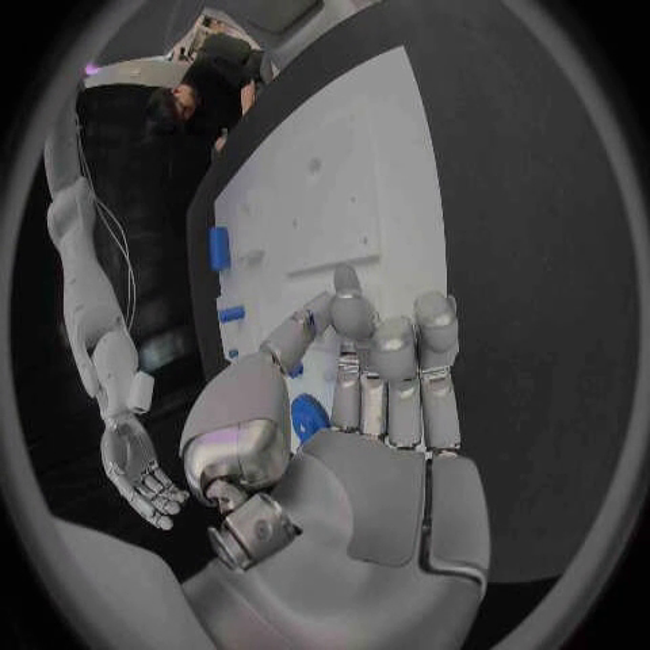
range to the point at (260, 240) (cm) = 22.1
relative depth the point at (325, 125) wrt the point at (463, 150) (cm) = 5.1
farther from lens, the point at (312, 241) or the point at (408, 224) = point at (312, 241)
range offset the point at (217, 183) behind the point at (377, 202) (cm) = 17.7
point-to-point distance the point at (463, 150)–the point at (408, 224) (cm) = 6.6
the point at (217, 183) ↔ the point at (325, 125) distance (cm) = 31.0
